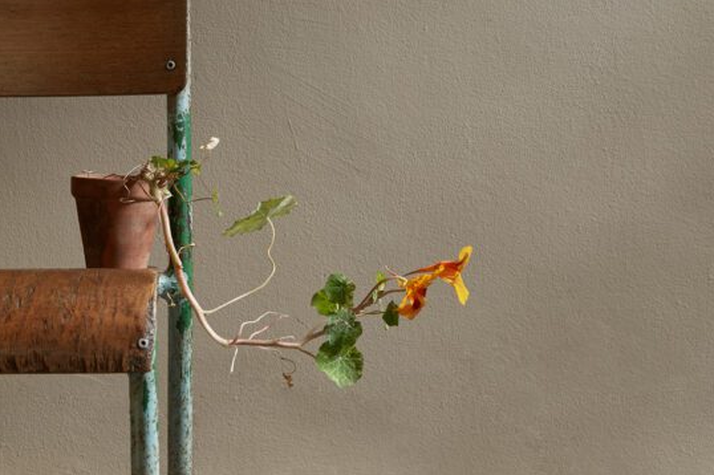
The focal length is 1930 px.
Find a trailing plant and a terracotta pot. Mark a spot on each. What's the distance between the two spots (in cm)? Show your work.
Trailing plant: at (324, 301), depth ≈ 174.1 cm
Terracotta pot: at (114, 222), depth ≈ 178.5 cm
Difference in the image plane ≈ 20.9 cm
Depth difference = 178.5 - 174.1 = 4.4 cm
Total distance = sqrt(difference in the image plane^2 + depth difference^2) = sqrt(20.9^2 + 4.4^2) = 21.4 cm
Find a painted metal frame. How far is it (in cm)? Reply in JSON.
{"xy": [178, 431], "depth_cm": 187.8}
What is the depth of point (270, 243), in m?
1.972
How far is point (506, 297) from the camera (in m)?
1.995
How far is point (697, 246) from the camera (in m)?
1.994
